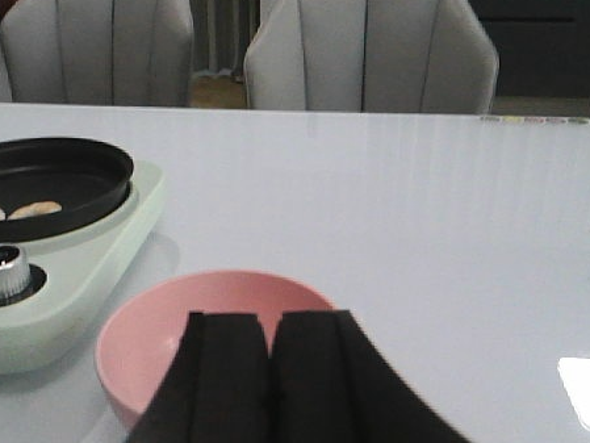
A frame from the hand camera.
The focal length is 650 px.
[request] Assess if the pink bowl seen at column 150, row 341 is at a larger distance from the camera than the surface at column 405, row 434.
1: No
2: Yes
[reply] 2
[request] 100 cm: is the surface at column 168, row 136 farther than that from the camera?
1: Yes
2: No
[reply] 2
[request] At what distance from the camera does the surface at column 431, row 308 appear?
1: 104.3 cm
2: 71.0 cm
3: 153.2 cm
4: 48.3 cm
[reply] 4
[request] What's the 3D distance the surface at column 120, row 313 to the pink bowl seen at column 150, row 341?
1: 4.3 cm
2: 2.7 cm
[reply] 2
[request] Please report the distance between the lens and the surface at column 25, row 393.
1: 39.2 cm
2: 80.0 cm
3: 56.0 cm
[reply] 1
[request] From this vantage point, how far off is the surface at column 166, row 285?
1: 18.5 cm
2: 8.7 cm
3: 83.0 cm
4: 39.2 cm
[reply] 4
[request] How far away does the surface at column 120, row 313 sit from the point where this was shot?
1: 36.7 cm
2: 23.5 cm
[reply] 1
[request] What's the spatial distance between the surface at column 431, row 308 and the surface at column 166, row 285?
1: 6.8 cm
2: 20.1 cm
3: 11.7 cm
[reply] 2
